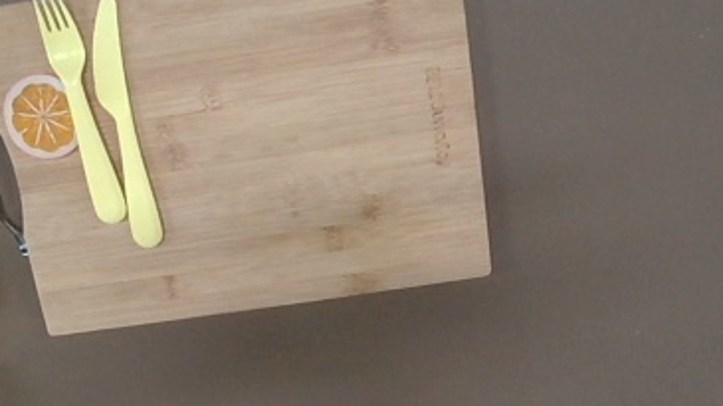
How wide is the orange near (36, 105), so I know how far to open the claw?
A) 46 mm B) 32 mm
A)
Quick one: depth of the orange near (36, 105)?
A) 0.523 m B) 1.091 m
A)
